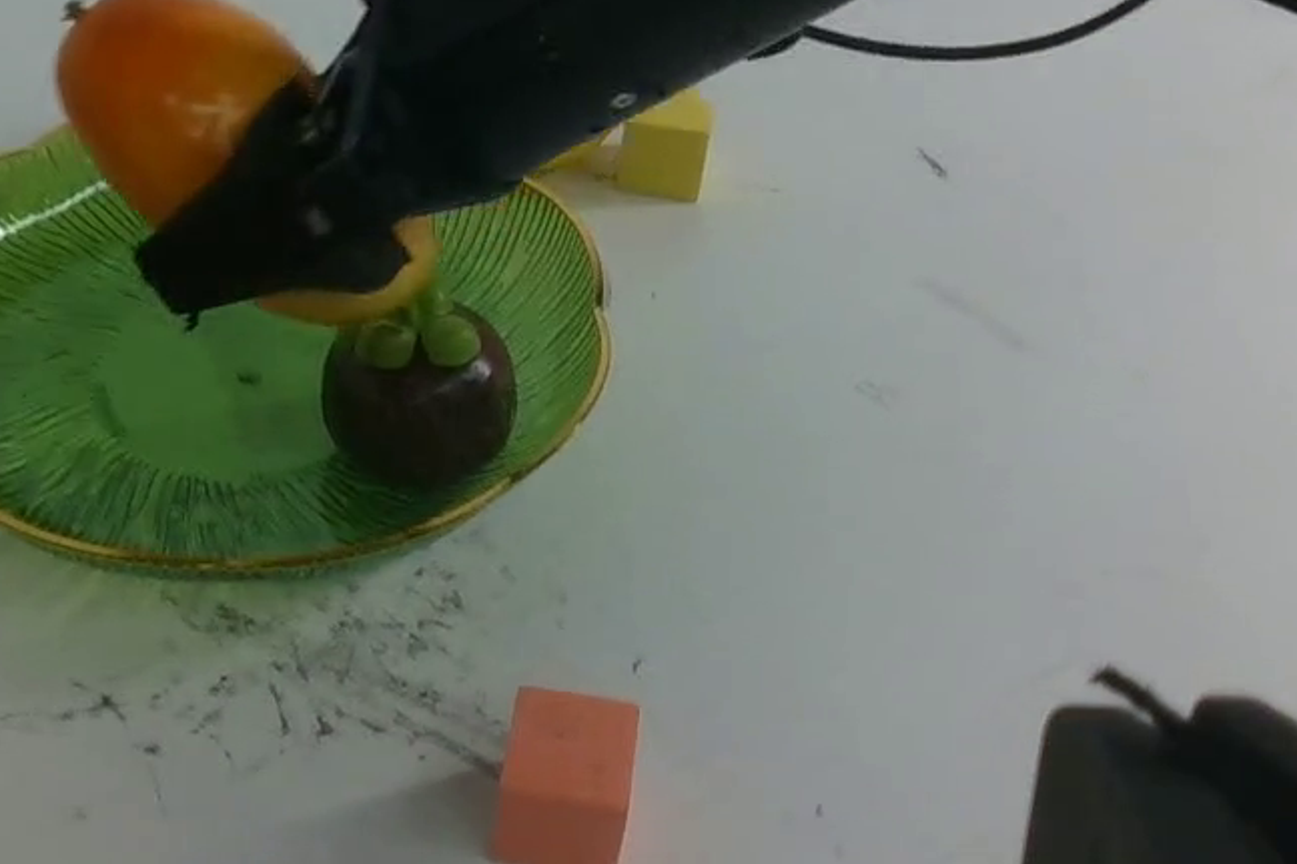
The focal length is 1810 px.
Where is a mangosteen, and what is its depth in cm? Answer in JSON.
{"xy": [419, 367], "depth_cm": 55.4}
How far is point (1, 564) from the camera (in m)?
0.567
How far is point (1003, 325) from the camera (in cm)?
67.8
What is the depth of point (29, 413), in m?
0.608
